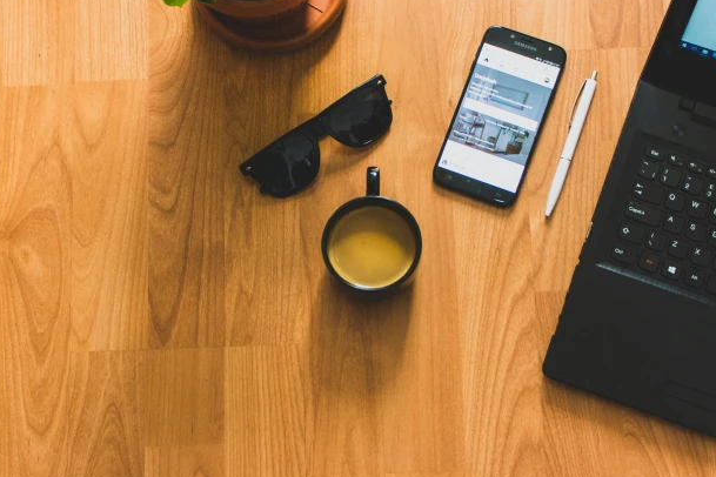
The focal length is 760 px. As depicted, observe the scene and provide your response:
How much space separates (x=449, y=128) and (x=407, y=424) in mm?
288

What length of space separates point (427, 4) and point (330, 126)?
0.53 ft

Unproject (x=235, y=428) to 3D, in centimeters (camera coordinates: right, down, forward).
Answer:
(-12, 18, 72)

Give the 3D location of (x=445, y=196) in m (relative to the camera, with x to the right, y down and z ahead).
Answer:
(0.09, -0.04, 0.74)

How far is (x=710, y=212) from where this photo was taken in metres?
0.70

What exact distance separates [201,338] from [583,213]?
388 millimetres

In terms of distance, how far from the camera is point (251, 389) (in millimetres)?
726

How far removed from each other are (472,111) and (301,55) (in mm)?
180

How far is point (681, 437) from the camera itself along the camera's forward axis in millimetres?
715

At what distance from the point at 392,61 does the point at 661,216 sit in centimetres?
30

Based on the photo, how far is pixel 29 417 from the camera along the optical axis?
731 millimetres

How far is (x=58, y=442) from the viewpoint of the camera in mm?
728

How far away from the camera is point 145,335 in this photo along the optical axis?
74 cm

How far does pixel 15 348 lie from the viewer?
0.74 m

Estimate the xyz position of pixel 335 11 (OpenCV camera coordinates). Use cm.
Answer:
(-2, -23, 75)

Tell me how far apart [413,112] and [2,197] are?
418 millimetres

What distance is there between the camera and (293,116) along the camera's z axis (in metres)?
0.76

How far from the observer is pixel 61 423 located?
28.7 inches
